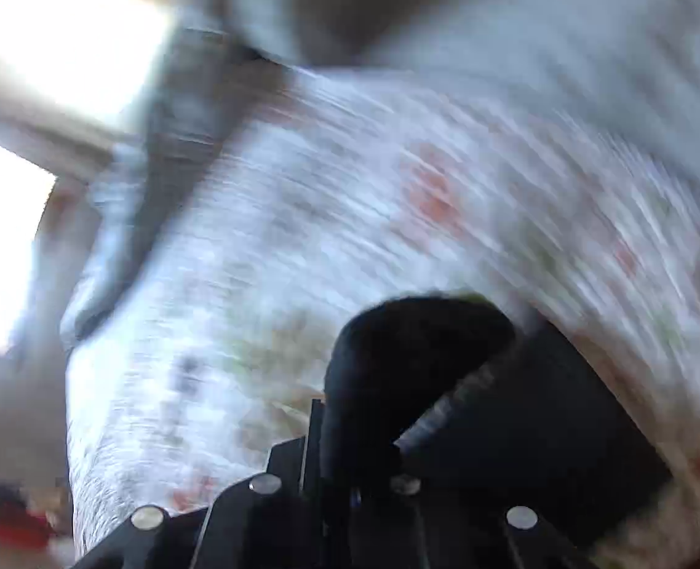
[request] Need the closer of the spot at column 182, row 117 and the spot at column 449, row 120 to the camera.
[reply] the spot at column 449, row 120
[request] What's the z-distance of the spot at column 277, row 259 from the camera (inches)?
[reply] 15.2 inches
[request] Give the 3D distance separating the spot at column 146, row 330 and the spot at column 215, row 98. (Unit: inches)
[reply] 19.7 inches
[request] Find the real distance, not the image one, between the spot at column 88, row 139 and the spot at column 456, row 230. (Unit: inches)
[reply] 77.8 inches
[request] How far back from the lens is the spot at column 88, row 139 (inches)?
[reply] 57.8 inches
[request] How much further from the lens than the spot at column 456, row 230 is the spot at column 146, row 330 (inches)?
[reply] 19.8 inches
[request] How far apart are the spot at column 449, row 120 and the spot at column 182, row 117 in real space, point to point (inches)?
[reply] 22.8 inches
